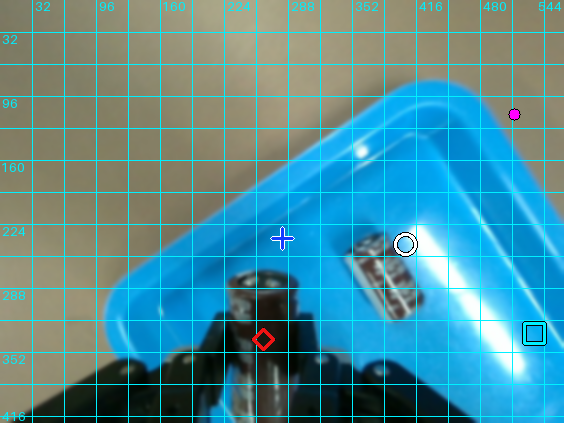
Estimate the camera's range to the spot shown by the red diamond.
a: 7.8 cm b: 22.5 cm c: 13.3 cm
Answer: c
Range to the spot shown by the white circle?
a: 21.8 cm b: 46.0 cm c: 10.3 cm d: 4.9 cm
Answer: a
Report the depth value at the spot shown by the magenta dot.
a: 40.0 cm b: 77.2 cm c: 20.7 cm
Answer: c
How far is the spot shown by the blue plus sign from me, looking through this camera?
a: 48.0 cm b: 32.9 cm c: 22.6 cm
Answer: c
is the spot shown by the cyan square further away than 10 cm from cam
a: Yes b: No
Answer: a
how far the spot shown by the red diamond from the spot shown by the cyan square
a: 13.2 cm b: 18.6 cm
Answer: b
